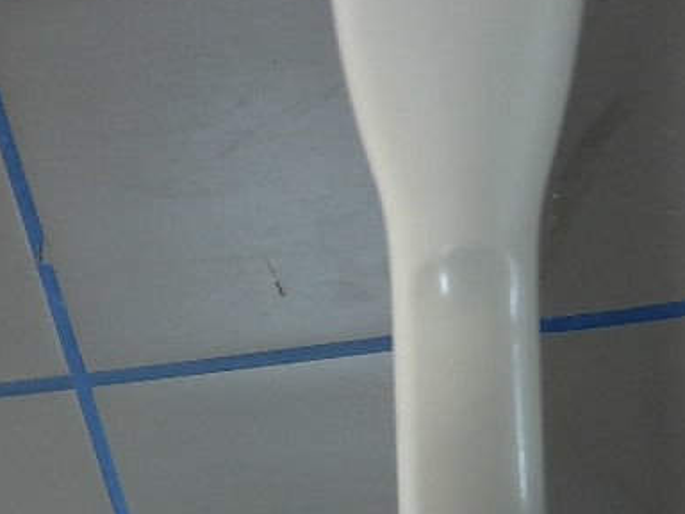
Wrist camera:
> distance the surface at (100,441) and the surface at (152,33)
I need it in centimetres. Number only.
26.3
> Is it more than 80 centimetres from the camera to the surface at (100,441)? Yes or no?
No.
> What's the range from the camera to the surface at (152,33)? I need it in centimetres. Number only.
46.0
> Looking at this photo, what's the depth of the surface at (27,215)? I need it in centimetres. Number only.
50.2
